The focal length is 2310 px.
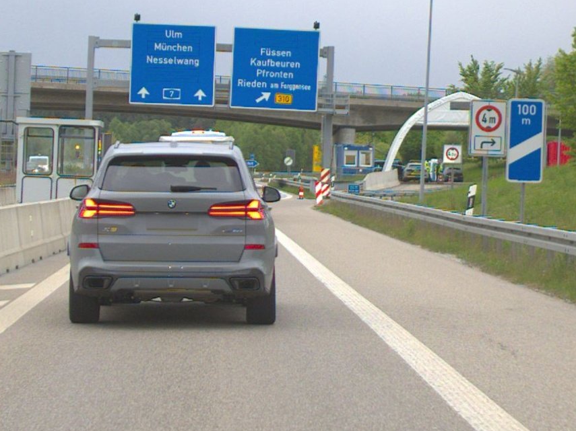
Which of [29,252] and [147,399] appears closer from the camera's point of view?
[147,399]

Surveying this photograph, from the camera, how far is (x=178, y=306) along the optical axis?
69.7ft

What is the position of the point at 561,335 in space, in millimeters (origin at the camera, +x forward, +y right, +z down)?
(21103, 2491, 1092)

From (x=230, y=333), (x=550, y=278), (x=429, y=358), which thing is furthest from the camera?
(x=550, y=278)

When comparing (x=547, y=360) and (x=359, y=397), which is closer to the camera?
(x=359, y=397)

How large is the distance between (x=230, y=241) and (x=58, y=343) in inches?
81.8

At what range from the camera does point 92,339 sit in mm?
20478

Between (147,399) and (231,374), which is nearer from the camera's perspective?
(147,399)

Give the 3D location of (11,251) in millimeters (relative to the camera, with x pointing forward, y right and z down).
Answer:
(31301, -3756, 492)

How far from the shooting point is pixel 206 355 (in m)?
18.7

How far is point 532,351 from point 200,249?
3213mm

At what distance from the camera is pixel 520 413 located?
14.6m

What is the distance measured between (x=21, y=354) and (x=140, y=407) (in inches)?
163

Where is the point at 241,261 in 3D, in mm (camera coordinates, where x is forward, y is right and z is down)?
(20826, -422, 407)

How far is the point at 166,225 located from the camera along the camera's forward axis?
2080cm

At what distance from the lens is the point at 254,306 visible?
21673mm

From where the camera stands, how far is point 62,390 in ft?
51.5

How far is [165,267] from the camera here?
20763 millimetres

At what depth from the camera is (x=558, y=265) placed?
3442cm

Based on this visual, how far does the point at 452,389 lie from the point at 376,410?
151 cm

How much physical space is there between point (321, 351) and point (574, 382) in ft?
9.80

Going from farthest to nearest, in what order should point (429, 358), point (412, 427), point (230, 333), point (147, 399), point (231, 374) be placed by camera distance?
1. point (230, 333)
2. point (429, 358)
3. point (231, 374)
4. point (147, 399)
5. point (412, 427)

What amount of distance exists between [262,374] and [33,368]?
68.8 inches
